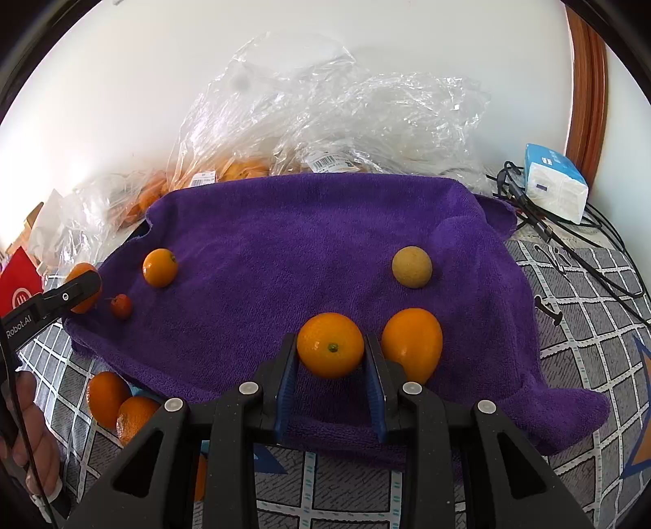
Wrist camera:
(1) Is the oval orange @ [412, 344] a place that the tiny red fruit @ [121, 305] reaches by moving closer to the camera or farther from the camera?
A. closer B. farther
Solution: A
(2) Can you confirm whether the yellowish round fruit @ [411, 267] is narrower than 0.056 metres?
A. Yes B. No
Solution: A
(3) Toward which side of the frame must the oval orange @ [412, 344] be moved to get to the tiny red fruit @ [121, 305]? Pick left or right.
A. right B. left
Solution: B
(4) Is the yellowish round fruit @ [411, 267] on the right-hand or left-hand side of the tiny red fruit @ [121, 305] in this picture?
A. left B. right
Solution: B
(5) Toward which side of the frame must the smooth orange @ [330, 345] be moved to get to the tiny red fruit @ [121, 305]? Pick left or right.
A. right B. left
Solution: B
(6) If the robot picked up the smooth orange @ [330, 345] and set it down at the yellowish round fruit @ [411, 267], would the object move farther from the camera or closer to the camera?
A. farther B. closer
Solution: A
